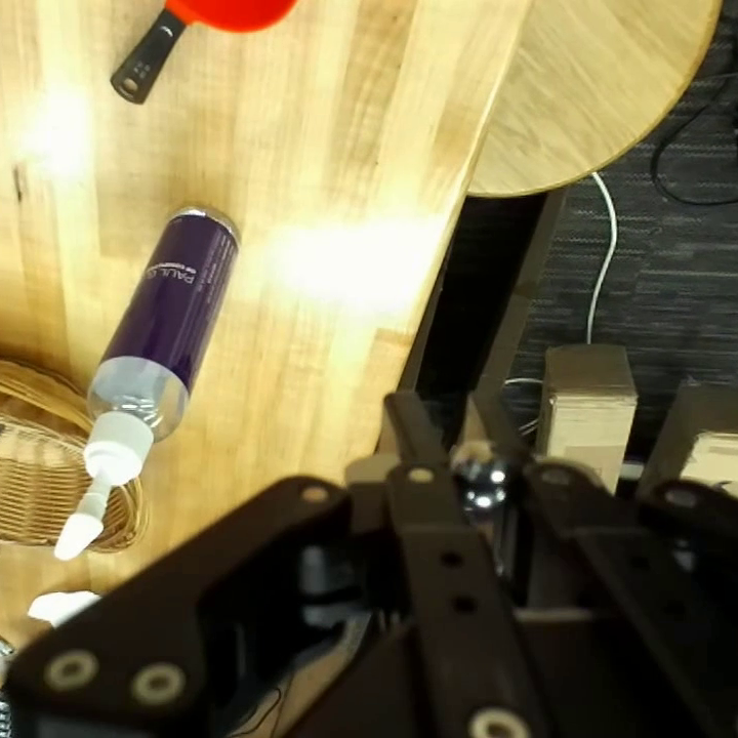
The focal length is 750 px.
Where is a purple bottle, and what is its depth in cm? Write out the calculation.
Position in the image: (137, 396)
Endpoints: (98, 368), (186, 405)
Size in pixels = sqrt((186 - 98)**2 + (405 - 368)**2) = 95 px
Actual size ~ 4.5 cm
Distance from the camera = focal length * actual size / size in pixels = 750 * 4.5 / 95 = 35.5 cm
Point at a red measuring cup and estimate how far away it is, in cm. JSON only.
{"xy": [137, 70], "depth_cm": 38.1}
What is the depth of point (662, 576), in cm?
9.5
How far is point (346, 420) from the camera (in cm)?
58.2
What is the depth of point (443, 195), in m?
0.432
